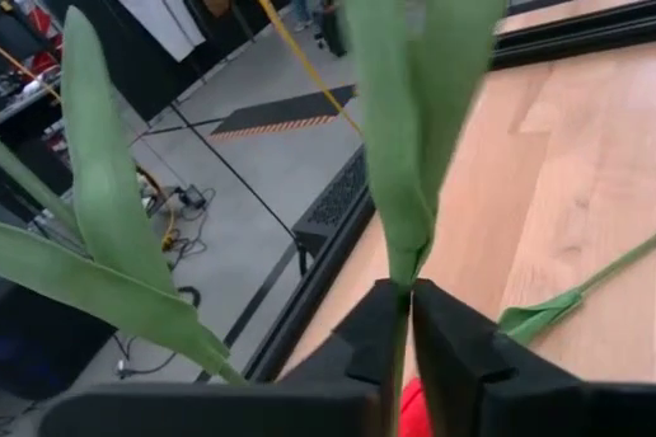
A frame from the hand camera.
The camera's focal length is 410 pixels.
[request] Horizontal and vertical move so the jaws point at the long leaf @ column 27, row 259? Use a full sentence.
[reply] Pointing the fingers straight at the long leaf @ column 27, row 259 calls for a shift of 102 millimetres left and 11 millimetres up.
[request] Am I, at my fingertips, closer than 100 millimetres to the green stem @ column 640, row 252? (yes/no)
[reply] no
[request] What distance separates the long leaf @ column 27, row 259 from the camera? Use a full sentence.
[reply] The long leaf @ column 27, row 259 appears at a camera distance of 110 millimetres.
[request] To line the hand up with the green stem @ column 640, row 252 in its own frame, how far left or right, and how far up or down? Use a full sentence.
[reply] Aligning the claw with the green stem @ column 640, row 252 in the tool frame takes 180 millimetres right and 55 millimetres down.
